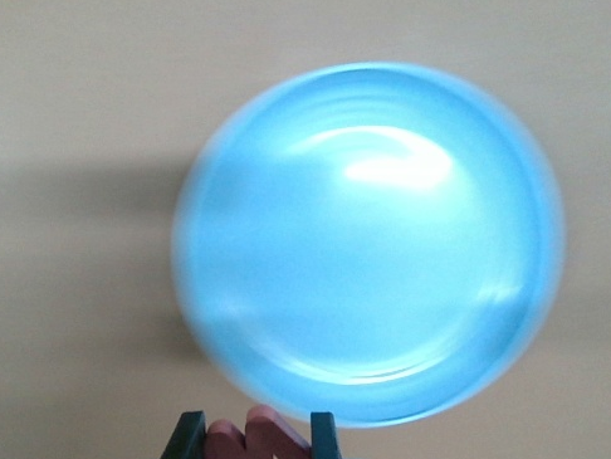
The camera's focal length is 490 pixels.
how far away is point (159, 292) from the camera in this shot
Approximately 11.2 inches.
How far off is point (562, 57) from whoever took this picture?
Approximately 10.6 inches.
Say the depth of point (552, 443).
Approximately 11.9 inches.
What is the distance between the camera and point (570, 268)?
Approximately 11.2 inches.
